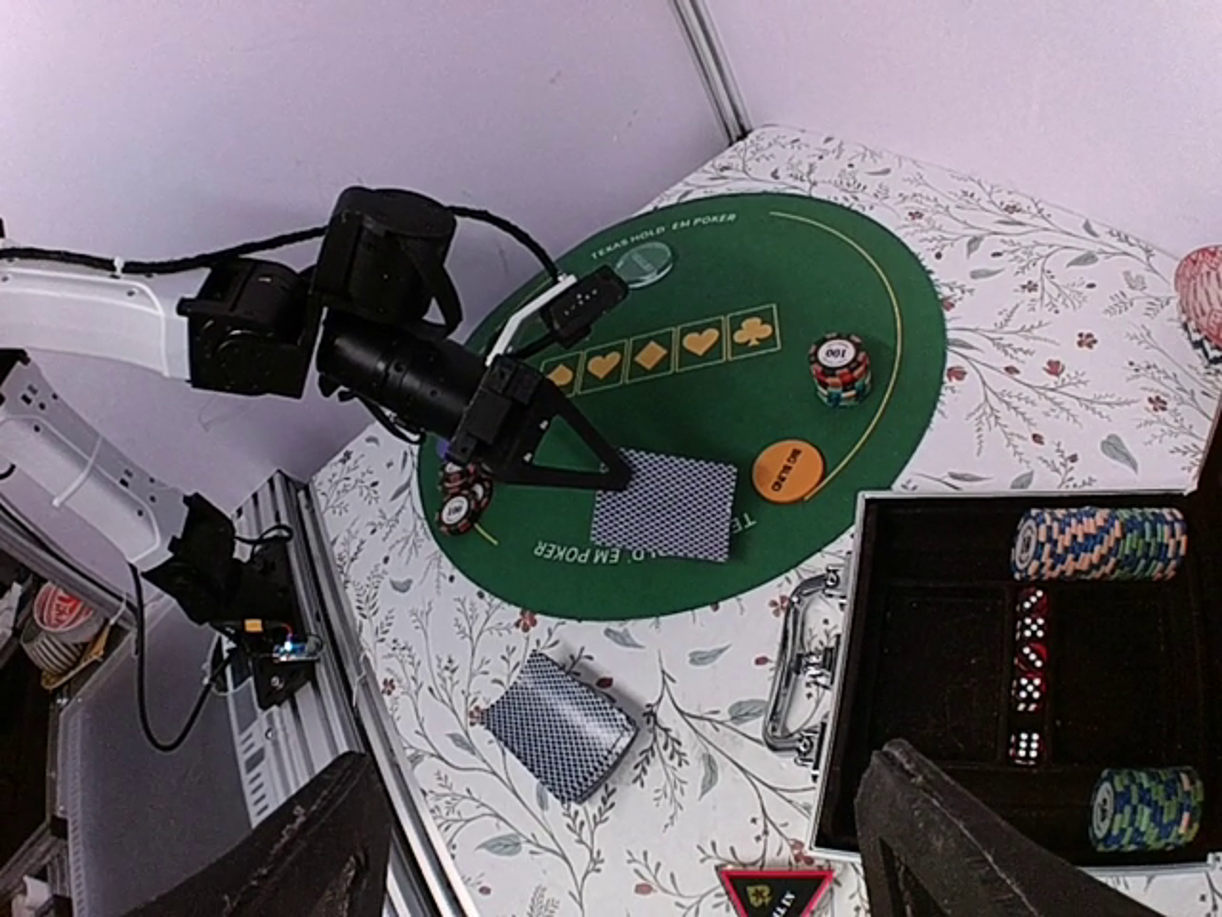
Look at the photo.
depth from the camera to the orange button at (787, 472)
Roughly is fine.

Approximately 0.42 meters.

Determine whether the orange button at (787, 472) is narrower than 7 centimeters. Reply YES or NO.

YES.

